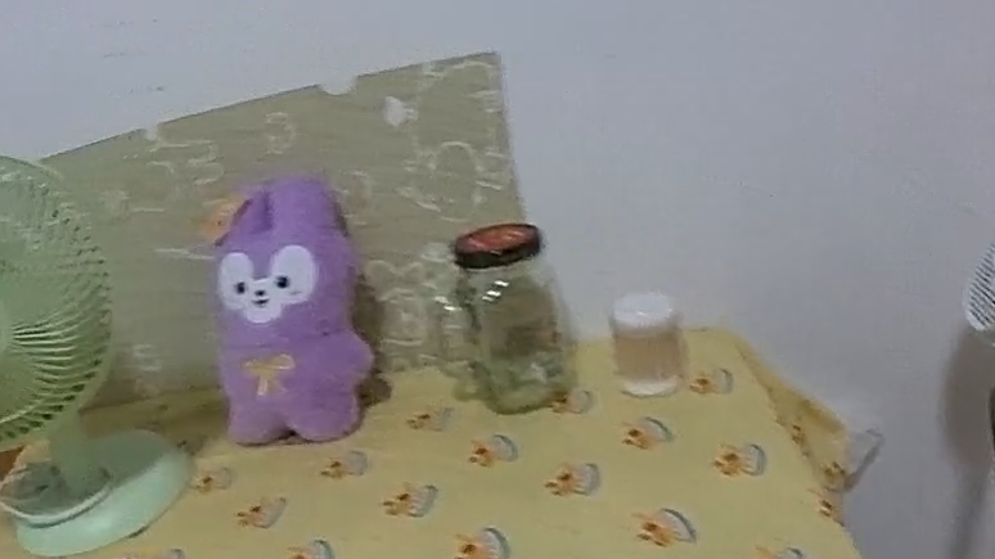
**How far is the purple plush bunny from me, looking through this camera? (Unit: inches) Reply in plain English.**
Maybe 25.3 inches.

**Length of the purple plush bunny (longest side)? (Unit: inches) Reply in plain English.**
Somewhere around 8.7 inches.

